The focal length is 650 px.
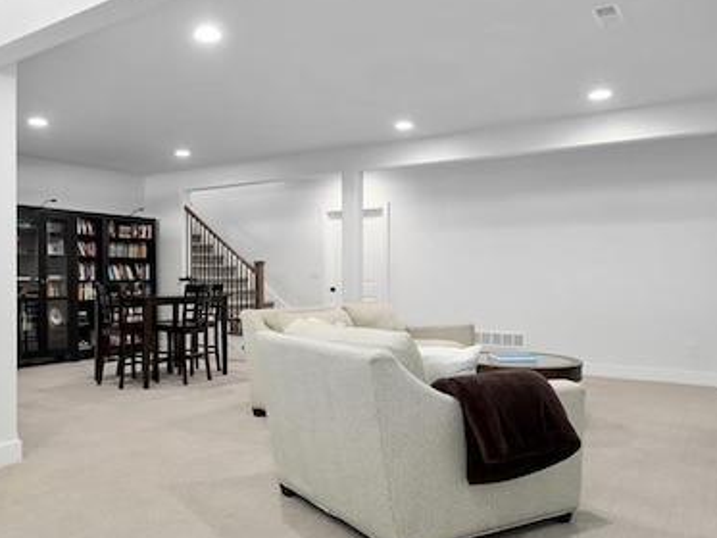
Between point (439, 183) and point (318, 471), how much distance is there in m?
5.76

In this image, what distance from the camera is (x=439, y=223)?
322 inches

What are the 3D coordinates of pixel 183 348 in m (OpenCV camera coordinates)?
(-1.79, 0.81, 6.53)

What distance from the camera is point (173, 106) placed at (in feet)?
18.5

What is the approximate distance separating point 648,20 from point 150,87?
353cm

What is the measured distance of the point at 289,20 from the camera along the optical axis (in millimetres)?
3704

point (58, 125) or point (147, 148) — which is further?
point (147, 148)

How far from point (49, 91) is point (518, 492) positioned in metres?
4.55

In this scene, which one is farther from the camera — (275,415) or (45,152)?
(45,152)

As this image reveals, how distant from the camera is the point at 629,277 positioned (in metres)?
6.98

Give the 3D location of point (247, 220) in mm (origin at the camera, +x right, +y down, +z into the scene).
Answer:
(-1761, -775, 10031)

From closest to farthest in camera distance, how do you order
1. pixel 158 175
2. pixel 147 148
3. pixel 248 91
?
pixel 248 91 → pixel 147 148 → pixel 158 175

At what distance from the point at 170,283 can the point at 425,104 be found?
5274 millimetres

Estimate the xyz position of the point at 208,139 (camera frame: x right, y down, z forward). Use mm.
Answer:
(-1696, -1465, 7117)

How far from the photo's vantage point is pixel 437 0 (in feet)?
11.5

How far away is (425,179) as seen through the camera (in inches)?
326

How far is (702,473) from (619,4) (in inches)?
103

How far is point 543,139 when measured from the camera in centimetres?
650

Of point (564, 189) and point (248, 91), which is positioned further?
point (564, 189)

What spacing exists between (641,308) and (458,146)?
8.10 feet

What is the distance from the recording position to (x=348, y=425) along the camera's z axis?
2.63 meters

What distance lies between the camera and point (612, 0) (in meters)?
3.58

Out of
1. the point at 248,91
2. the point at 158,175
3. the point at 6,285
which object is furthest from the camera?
the point at 158,175
